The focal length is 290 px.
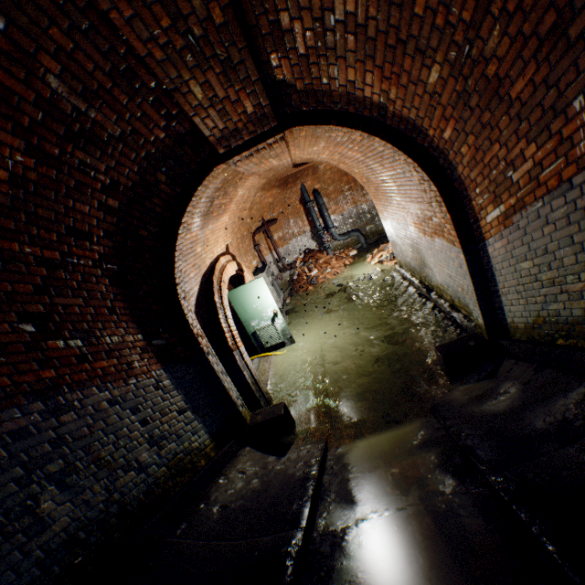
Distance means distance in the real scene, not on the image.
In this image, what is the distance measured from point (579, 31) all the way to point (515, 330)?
3412 mm

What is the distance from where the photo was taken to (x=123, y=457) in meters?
2.92

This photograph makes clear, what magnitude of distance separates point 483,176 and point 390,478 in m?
3.43

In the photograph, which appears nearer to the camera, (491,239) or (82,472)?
(82,472)

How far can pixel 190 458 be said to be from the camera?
3.79 metres

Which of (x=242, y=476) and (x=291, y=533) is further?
(x=242, y=476)

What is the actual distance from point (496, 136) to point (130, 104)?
3.39 meters

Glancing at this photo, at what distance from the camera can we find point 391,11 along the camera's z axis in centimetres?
230

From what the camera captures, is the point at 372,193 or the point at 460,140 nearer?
the point at 460,140

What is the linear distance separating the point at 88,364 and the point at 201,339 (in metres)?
1.90

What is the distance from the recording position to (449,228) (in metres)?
4.12

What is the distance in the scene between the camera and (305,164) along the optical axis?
9.91 meters

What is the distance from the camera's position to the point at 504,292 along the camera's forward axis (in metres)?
3.92

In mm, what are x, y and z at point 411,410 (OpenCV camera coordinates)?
(1958, 1943, 4801)

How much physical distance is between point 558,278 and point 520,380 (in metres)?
1.39

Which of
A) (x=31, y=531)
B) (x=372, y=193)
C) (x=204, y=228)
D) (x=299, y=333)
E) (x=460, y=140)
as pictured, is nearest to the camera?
(x=31, y=531)

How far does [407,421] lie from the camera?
14.6ft

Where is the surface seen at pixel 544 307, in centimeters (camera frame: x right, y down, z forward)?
(279, 17, 324)

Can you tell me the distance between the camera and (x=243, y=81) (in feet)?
9.38

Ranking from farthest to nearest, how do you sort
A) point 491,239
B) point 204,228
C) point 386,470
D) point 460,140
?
1. point 204,228
2. point 491,239
3. point 386,470
4. point 460,140

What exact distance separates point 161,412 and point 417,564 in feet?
9.78

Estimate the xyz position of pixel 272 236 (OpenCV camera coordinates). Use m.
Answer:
(-0.83, -2.37, 12.31)

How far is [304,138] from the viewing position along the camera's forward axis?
4.69m
